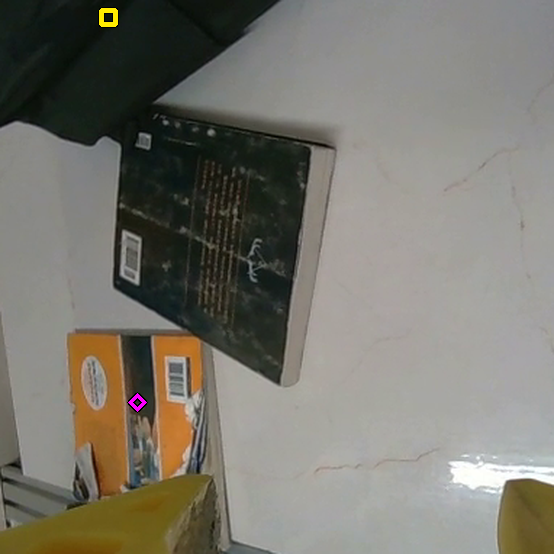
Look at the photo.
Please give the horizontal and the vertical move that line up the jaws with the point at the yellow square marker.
Relative to where the gripper currently aims, the point at the yellow square marker lies 134mm to the left and 71mm up.
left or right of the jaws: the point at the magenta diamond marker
The point at the magenta diamond marker is positioned to the gripper's left.
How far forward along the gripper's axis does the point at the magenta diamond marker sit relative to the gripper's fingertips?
The fingertips would draw level with the point at the magenta diamond marker after a forward move of 311mm.
